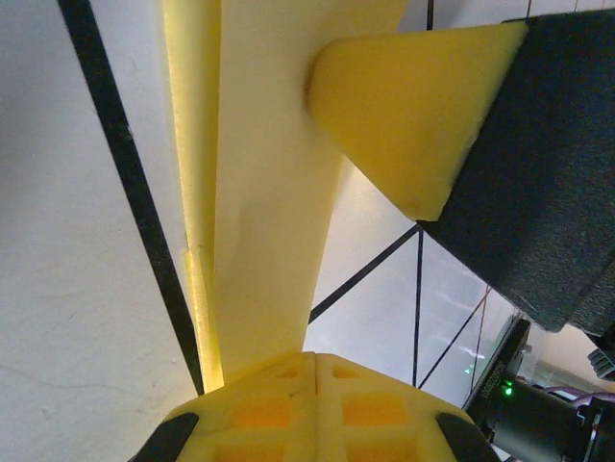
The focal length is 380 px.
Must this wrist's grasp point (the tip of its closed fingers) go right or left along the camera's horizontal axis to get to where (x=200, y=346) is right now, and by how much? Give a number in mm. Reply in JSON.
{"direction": "left", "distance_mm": 24}

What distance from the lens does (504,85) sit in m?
0.056

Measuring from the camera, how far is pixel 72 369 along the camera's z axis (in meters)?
0.061

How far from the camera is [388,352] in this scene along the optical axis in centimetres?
15.6

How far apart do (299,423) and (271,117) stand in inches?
2.23

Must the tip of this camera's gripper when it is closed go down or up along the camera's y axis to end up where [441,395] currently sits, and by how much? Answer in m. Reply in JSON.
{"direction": "down", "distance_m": 0.068}

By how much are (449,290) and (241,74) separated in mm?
163

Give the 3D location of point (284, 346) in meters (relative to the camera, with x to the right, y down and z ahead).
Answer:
(-0.005, 0.030, 0.100)

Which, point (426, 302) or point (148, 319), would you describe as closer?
point (148, 319)

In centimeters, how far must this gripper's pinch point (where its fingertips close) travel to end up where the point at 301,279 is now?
2.3

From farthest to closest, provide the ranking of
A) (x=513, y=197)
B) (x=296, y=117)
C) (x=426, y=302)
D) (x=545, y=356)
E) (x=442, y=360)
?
(x=545, y=356) → (x=442, y=360) → (x=426, y=302) → (x=296, y=117) → (x=513, y=197)

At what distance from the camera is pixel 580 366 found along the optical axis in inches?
23.68

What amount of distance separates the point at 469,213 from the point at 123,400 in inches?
2.76

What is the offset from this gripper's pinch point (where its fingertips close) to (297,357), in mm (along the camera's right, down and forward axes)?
(-3, -6, -7)

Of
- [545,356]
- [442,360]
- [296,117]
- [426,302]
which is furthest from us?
[545,356]

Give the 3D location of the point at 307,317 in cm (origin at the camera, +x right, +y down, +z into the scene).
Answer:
(0.1, 2.3, 10.5)

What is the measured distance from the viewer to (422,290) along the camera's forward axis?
166 millimetres

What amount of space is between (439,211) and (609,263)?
0.029 meters

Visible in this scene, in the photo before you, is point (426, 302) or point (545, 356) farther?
point (545, 356)

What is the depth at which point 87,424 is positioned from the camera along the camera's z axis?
0.065 metres

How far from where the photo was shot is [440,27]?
120mm

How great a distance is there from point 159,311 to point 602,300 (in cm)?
8.5

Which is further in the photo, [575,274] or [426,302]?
[426,302]

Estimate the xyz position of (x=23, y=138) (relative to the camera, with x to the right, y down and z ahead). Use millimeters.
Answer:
(-36, -12, 48)

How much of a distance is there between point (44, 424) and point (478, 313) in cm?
25.1

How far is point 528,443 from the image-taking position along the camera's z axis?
0.303 m

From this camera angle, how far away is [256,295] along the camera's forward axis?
8.7 centimetres
